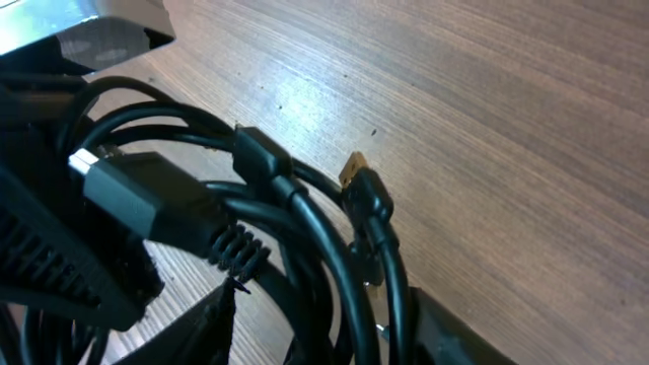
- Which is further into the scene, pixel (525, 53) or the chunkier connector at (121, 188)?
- Pixel (525, 53).
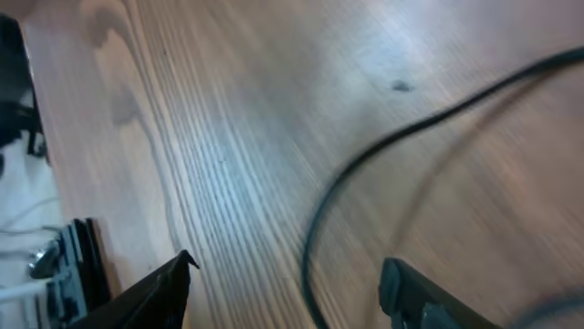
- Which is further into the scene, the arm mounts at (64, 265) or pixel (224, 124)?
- The arm mounts at (64, 265).
